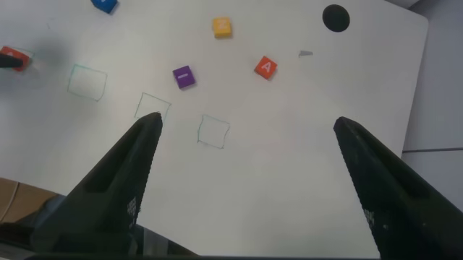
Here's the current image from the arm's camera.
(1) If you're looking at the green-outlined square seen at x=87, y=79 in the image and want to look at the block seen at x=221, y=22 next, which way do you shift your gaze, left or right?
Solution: right
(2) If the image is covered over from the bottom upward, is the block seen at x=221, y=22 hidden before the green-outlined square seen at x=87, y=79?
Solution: no
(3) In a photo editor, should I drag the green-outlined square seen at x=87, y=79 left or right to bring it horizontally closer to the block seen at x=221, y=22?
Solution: right
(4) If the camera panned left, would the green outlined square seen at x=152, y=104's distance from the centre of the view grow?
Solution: no
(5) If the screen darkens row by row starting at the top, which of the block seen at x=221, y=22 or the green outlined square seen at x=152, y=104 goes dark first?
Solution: the block
